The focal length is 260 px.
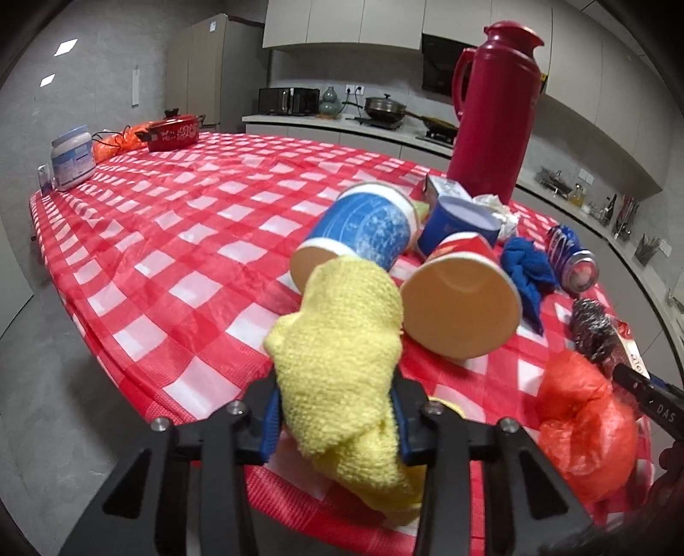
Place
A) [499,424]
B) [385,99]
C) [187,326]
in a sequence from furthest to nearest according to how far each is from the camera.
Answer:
[385,99] → [187,326] → [499,424]

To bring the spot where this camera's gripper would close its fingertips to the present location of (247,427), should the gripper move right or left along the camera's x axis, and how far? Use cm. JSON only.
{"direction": "left", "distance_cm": 2.7}

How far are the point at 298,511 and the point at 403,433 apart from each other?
60mm

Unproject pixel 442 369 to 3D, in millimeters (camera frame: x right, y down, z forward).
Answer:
(66, 47, 144)

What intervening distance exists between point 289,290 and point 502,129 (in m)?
0.400

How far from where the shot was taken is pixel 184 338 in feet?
0.457

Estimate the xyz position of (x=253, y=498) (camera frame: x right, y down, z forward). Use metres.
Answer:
(-0.034, 0.088, 0.082)

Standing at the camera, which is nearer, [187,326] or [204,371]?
[204,371]

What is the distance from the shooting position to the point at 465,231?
0.198 metres

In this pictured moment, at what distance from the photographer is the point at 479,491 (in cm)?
8.7

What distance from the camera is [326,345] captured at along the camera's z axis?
89 millimetres

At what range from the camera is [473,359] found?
0.151 meters

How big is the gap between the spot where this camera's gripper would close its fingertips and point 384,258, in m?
0.067

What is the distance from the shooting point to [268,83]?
6.144ft

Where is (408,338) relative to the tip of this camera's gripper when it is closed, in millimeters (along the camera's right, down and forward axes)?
(48, -6, 28)

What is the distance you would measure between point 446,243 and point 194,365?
17.6 centimetres

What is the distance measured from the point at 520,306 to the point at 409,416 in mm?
94

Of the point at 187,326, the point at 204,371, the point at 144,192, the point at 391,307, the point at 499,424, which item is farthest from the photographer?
the point at 144,192

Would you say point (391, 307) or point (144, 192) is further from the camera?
point (144, 192)

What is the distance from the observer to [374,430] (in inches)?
3.07

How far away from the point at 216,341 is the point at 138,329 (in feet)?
0.195

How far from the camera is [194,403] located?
109 millimetres

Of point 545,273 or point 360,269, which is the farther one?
point 545,273

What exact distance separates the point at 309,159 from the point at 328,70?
206.7cm

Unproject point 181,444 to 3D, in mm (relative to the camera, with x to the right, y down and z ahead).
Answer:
(-48, 48, 61)

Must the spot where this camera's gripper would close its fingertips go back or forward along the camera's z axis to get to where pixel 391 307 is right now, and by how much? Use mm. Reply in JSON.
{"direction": "back", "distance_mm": 28}

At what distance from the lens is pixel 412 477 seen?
69 millimetres
